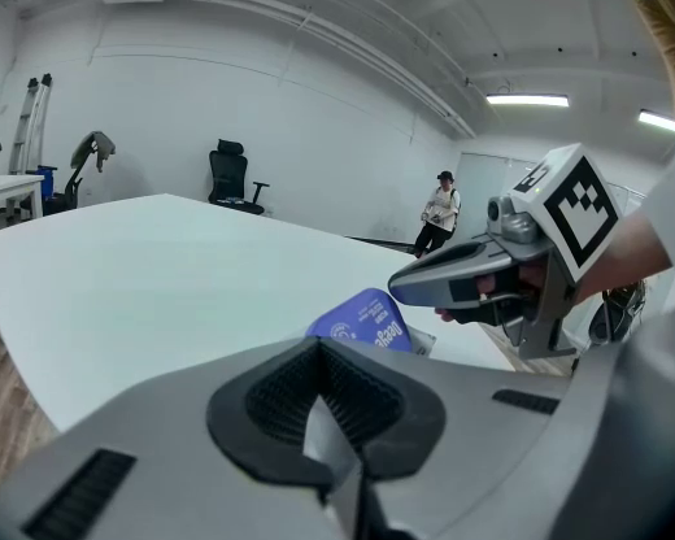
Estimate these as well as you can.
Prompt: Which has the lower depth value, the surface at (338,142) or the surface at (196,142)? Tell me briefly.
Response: The surface at (196,142) is in front.

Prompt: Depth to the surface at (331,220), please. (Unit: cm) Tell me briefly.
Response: The camera is 314 cm from the surface at (331,220).

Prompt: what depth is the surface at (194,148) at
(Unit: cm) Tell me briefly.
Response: The camera is 172 cm from the surface at (194,148).

